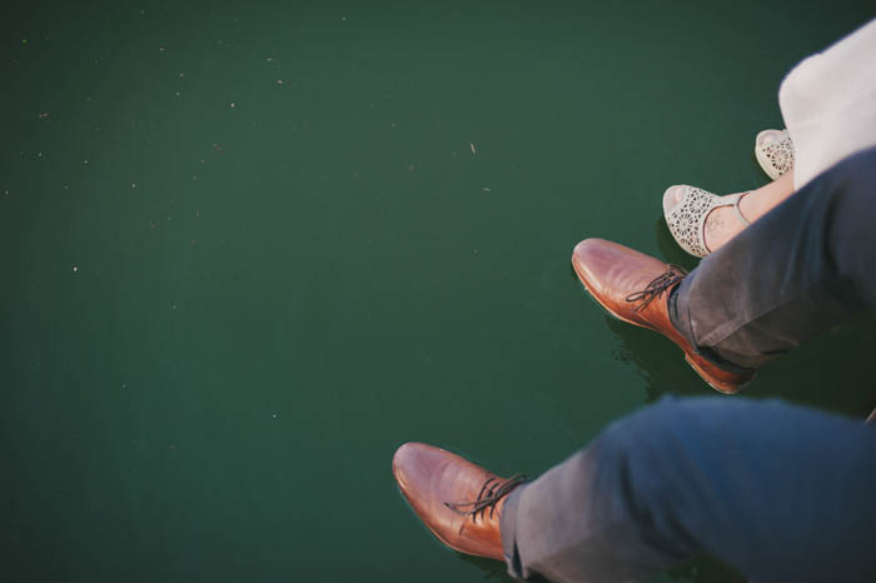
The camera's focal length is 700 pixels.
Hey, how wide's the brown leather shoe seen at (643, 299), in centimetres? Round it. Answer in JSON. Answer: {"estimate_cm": 10}
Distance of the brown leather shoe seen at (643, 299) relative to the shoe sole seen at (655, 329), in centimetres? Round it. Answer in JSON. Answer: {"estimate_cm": 6}
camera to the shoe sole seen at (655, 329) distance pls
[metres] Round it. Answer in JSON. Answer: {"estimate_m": 0.94}
